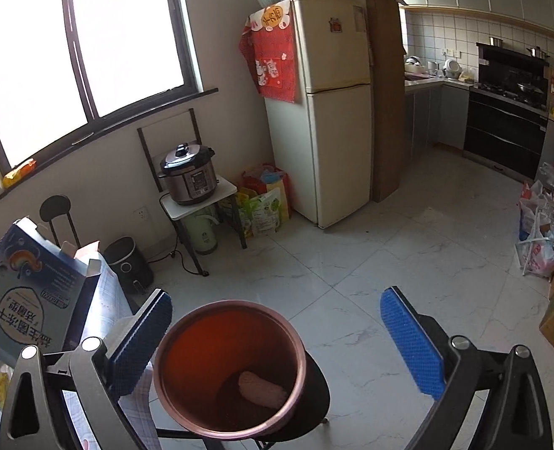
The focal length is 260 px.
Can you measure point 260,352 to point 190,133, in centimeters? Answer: That's roughly 135.9 cm.
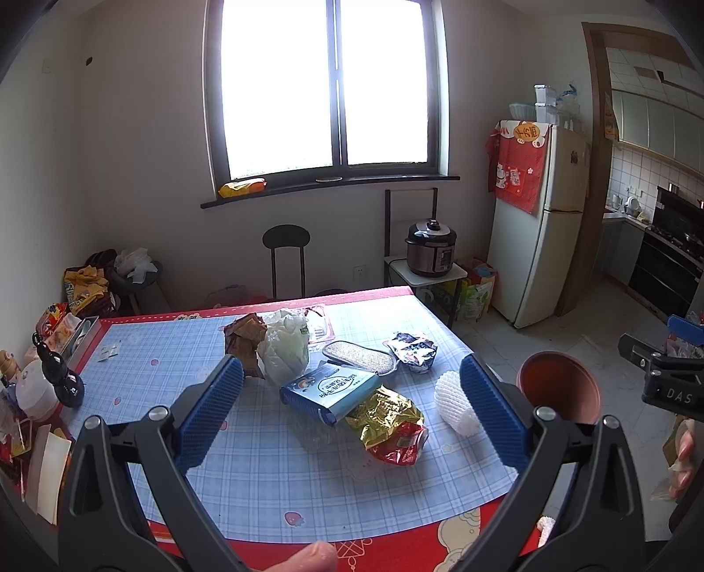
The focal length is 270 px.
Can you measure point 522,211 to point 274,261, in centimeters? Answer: That's roughly 149.8 cm.
